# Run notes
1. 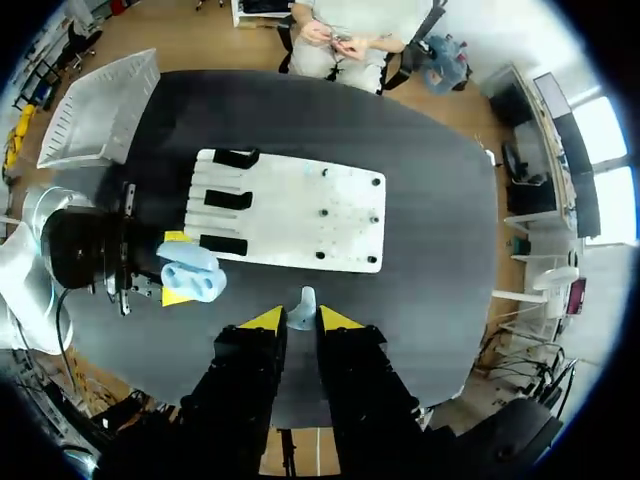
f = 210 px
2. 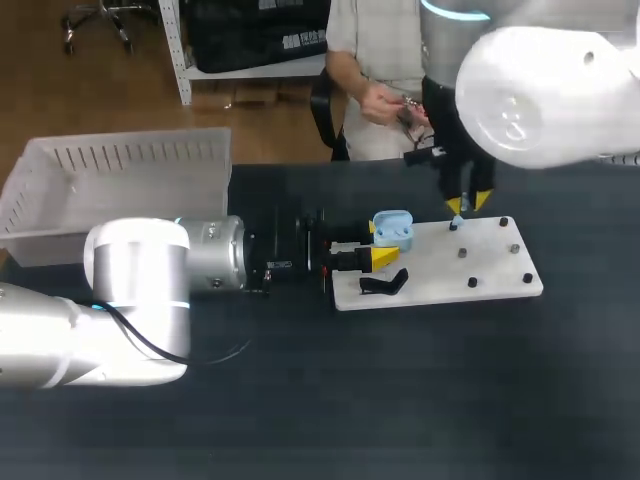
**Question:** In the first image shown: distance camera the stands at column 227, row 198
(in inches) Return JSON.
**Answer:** {"value_in": 10.2}

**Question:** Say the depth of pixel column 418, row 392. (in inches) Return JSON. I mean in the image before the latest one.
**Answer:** {"value_in": 12.7}

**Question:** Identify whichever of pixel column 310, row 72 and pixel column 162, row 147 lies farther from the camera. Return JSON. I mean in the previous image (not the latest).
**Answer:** {"value": "pixel column 310, row 72"}

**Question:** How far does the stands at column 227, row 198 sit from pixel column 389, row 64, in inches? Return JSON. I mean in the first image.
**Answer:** {"value_in": 75.5}

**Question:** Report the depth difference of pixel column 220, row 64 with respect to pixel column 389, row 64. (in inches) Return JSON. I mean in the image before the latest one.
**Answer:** {"value_in": -9.9}

